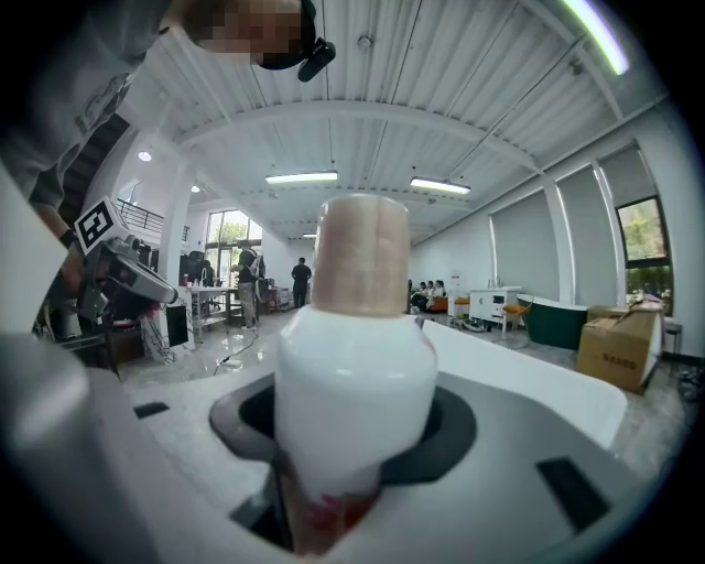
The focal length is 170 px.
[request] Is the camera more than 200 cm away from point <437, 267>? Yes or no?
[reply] yes
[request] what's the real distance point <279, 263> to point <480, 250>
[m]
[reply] 5.798 m
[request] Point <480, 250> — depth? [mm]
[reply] 3273 mm
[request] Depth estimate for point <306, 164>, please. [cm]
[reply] 236.6 cm
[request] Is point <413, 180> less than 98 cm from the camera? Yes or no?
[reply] no
